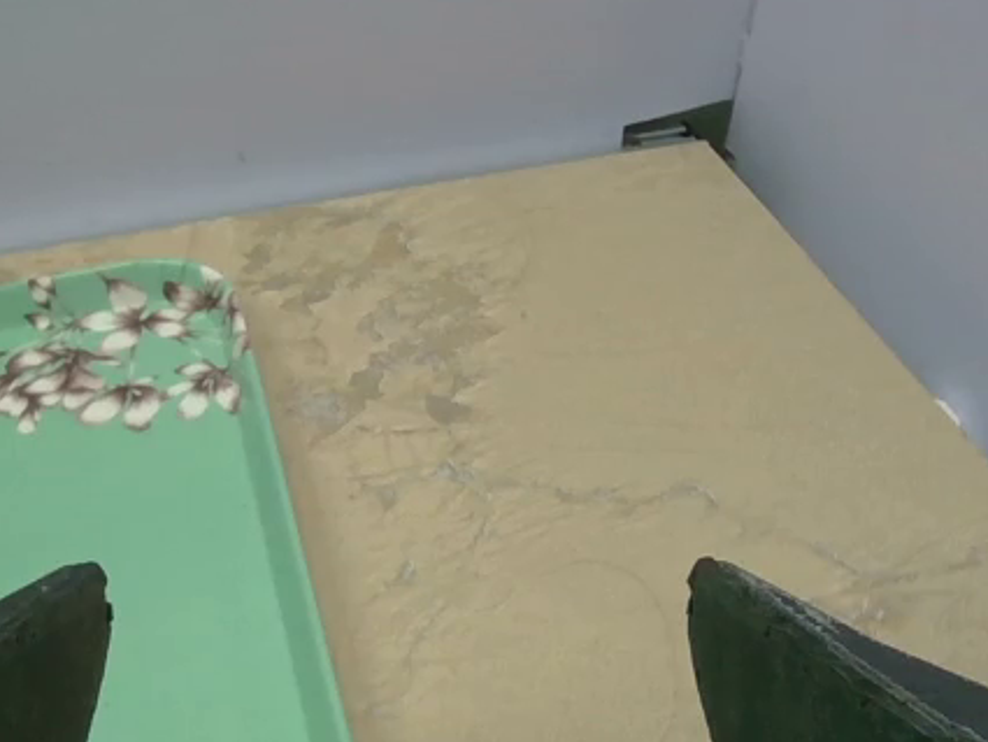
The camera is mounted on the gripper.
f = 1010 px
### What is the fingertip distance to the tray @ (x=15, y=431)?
about 28.7cm

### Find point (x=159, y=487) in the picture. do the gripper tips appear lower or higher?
lower

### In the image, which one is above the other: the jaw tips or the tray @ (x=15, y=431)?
the tray @ (x=15, y=431)

